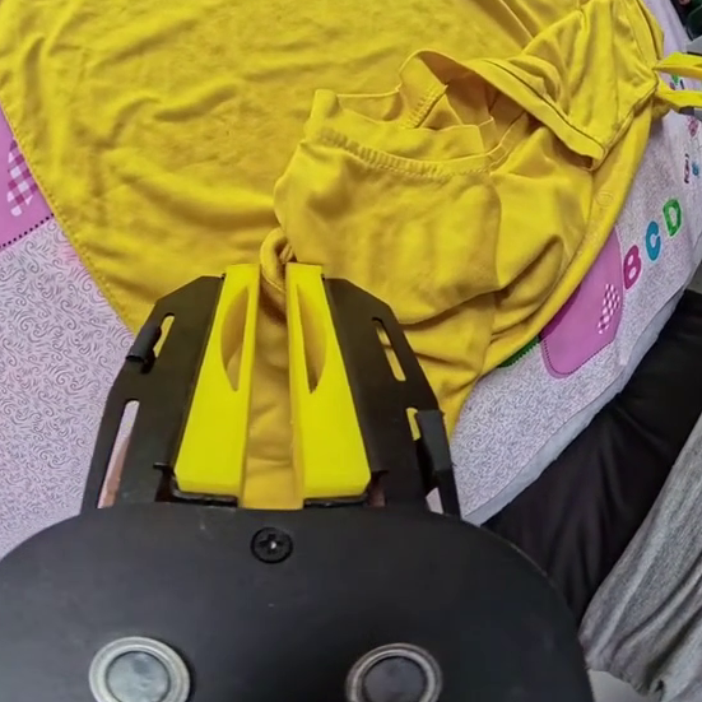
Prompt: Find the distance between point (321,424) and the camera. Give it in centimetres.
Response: 7.9 cm

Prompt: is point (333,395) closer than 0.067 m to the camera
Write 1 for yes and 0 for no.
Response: 0

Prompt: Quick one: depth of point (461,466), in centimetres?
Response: 27.6 cm

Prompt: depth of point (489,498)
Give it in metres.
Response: 0.316 m

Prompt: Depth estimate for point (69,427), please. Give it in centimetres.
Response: 17.6 cm

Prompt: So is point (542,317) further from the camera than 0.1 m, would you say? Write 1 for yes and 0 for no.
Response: 1

